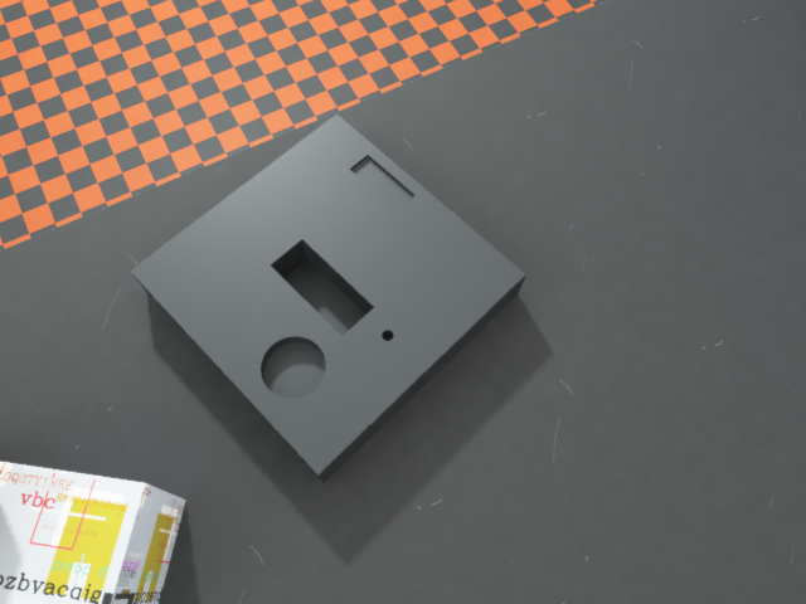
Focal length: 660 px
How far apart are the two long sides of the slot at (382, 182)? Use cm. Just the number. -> 2
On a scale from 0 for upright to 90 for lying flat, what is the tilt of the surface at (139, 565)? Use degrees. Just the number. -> 0
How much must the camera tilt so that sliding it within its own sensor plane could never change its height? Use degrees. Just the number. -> 23
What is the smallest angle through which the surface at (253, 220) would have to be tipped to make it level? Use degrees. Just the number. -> 0
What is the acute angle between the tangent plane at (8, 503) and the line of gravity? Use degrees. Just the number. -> 90
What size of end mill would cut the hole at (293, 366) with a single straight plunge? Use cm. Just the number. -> 4
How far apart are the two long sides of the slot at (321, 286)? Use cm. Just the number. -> 3
